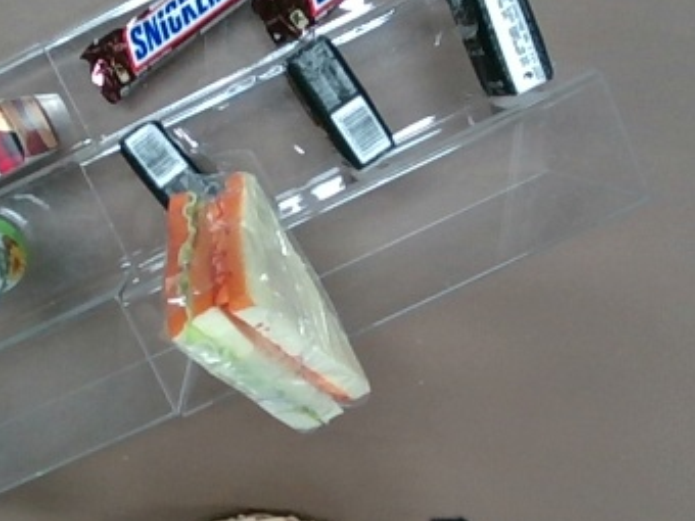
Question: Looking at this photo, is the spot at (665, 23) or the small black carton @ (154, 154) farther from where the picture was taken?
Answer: the spot at (665, 23)

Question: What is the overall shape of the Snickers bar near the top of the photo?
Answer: The Snickers bar has a long, narrow shape.

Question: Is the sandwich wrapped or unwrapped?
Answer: The sandwich is wrapped in clear plastic film.

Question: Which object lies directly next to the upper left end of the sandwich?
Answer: A small black package with a white barcode label lies next to the upper left end of the sandwich.

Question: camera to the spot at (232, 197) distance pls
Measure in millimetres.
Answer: 393 millimetres

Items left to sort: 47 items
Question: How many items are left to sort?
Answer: There are 47 items left to sort.

